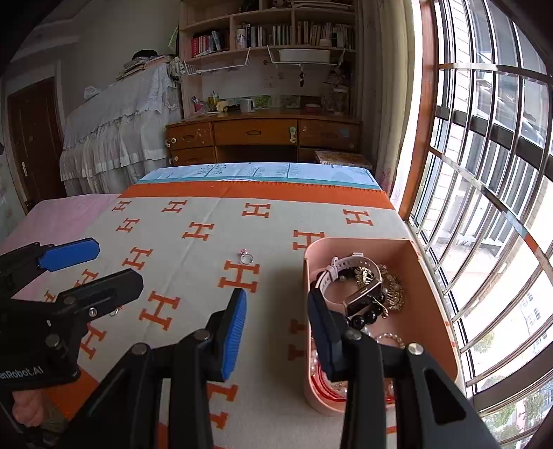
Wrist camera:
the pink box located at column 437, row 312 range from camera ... 5.7 inches.
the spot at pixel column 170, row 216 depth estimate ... 14.5 inches.
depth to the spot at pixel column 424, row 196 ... 31.4 inches.
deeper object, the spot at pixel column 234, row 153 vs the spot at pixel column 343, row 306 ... The spot at pixel column 234, row 153.
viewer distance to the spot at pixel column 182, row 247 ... 11.6 inches.
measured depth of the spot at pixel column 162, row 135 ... 48.8 inches.
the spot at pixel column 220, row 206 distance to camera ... 15.2 inches.
